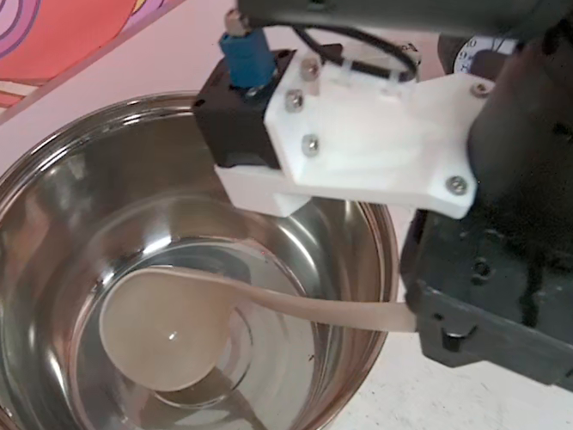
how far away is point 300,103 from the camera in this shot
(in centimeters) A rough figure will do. 19 cm
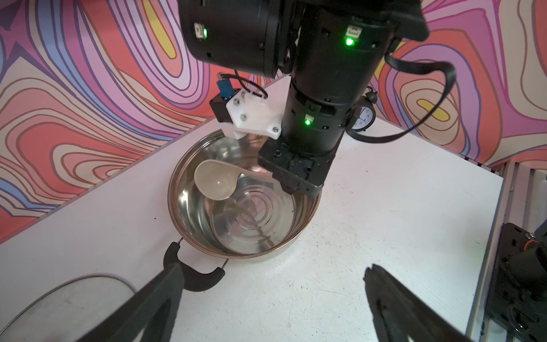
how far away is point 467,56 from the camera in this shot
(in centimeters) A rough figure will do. 45 cm
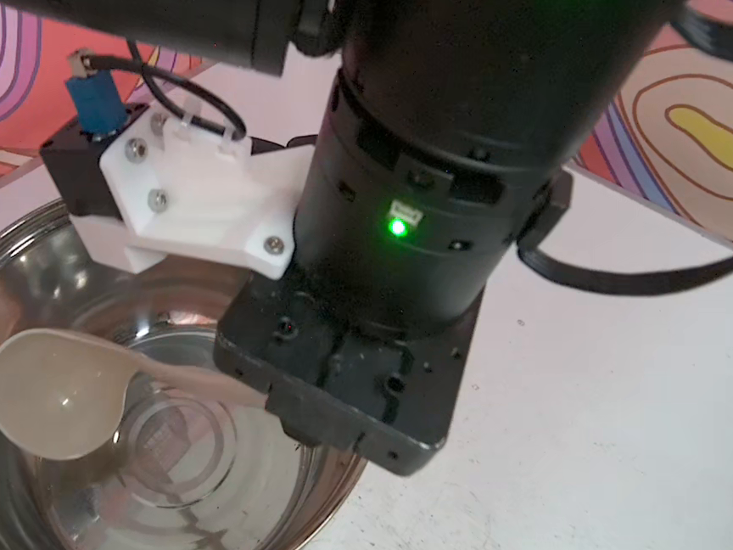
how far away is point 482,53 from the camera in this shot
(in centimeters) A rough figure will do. 11 cm
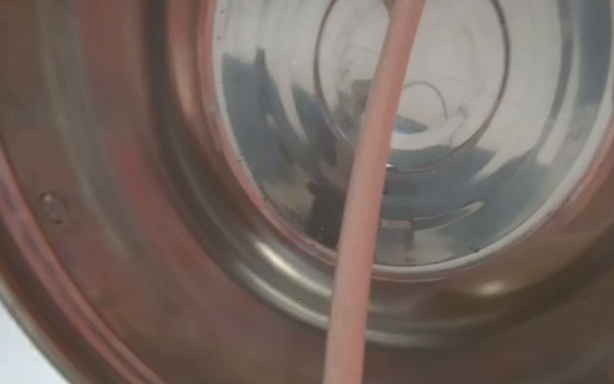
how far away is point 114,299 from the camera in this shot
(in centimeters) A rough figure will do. 15 cm
